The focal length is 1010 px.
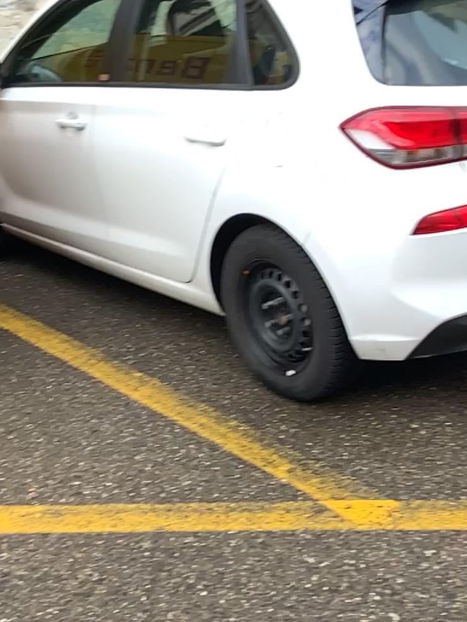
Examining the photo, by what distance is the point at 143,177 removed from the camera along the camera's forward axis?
12.5 ft

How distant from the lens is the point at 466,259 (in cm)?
298

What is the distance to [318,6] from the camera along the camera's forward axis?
10.4ft

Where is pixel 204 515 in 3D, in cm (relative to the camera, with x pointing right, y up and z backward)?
(-8, -58, -284)

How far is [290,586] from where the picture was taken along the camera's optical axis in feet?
8.21

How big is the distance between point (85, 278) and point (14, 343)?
0.76m

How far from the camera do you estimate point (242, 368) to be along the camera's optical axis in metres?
3.72

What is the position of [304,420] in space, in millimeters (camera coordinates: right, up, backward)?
(237, -363, -3335)

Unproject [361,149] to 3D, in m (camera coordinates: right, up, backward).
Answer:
(0.38, 0.47, -2.98)

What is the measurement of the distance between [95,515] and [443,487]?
1.00m

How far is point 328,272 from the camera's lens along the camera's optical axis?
10.2 feet

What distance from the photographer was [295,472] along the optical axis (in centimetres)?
302

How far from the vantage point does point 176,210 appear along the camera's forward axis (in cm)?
371

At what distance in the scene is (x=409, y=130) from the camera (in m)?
2.94
